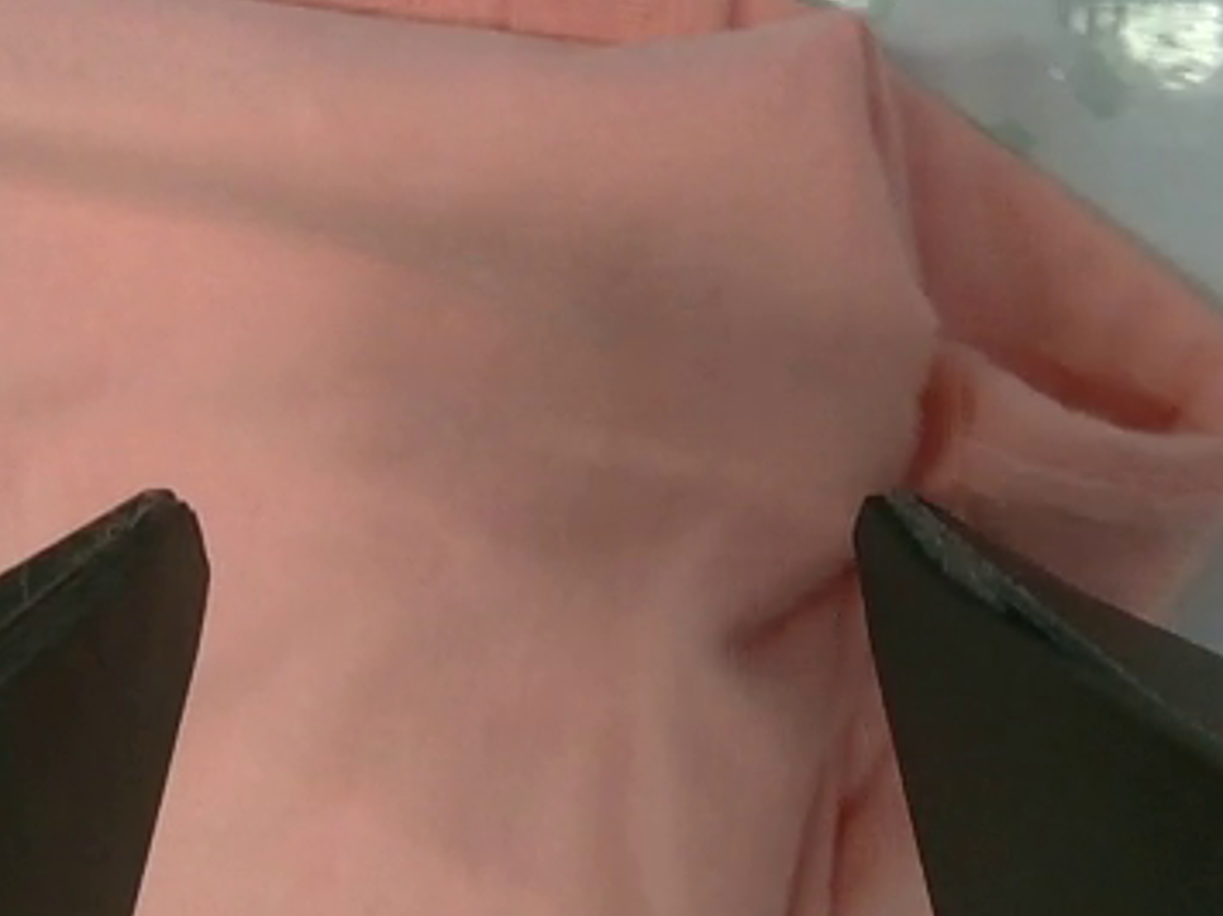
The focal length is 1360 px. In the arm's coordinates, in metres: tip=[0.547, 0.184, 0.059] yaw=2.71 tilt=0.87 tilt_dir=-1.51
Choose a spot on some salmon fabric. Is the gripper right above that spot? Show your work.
Salmon fabric: at (459, 232)
Where the gripper would land: (623, 476)
Error right in the picture ≈ -0.018 m
Error up in the picture ≈ 0.030 m
Picture right, in the arm's axes = (cos(yaw), sin(yaw)) = (cos(2.71), sin(2.71)) = (-0.908, 0.418)
Picture up, in the arm's axes = (-sin(yaw), cos(yaw)) = (-0.418, -0.908)
Move = error right * picture right + error up * picture up = -0.018 * (-0.908, 0.418) + 0.030 * (-0.418, -0.908) = (0.004, -0.035) m
Goal = tip + move = (0.547, 0.184) + (0.004, -0.035) = (0.551, 0.149) m
Length of the move = sqrt(0.004^2 + (-0.035)^2) = 0.035 m
Lined up (within 0.02 m)? 0.035 >= 0.02, so no
